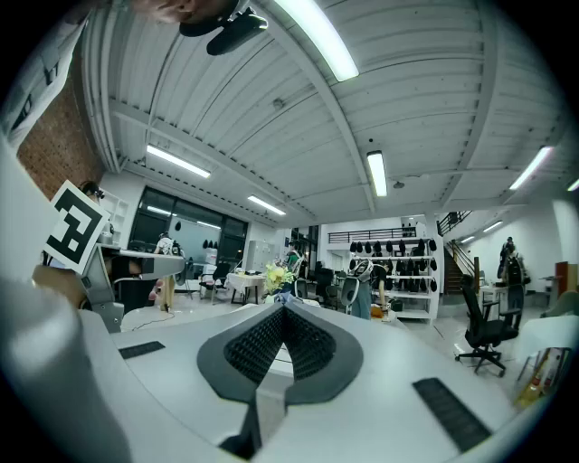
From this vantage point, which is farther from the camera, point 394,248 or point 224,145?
point 394,248

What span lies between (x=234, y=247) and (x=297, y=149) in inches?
145.15

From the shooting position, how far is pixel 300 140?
5.735 ft

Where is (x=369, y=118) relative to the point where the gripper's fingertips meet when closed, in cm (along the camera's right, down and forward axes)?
(103.2, -147.4, 110.2)

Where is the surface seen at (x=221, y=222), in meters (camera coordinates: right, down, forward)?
(-2.101, -0.427, 4.201)

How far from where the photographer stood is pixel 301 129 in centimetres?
156.6

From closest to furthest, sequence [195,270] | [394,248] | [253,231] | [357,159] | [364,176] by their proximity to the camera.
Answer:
[357,159] → [364,176] → [394,248] → [195,270] → [253,231]

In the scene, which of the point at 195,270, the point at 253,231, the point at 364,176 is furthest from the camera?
the point at 253,231

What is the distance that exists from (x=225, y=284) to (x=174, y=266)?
3.302 metres

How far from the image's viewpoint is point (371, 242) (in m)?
2.886

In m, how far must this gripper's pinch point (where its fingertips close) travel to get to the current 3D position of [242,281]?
2.889

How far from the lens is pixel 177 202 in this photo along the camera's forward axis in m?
3.153

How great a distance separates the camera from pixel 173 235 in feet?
9.975

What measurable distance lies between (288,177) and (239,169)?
982 mm

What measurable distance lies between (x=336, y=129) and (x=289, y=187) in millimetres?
1692

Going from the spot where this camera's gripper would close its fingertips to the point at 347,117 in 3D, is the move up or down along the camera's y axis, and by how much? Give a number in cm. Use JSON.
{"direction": "up", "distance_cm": 148.8}

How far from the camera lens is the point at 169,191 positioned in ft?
9.375

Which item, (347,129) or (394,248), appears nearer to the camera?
(347,129)

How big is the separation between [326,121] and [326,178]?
1233 millimetres

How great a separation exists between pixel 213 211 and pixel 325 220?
11.785ft

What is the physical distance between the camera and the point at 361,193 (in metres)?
2.833

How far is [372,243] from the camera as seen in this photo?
287.7 centimetres

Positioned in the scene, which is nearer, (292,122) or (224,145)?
(292,122)

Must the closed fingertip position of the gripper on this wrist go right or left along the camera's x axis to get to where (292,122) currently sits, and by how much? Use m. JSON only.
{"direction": "right", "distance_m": 0.098}

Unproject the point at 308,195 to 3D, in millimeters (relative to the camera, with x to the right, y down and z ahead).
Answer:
(556, -976, 3287)

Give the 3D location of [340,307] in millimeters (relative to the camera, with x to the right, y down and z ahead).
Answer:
(1454, 1930, 3219)

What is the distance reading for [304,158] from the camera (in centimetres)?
210.7
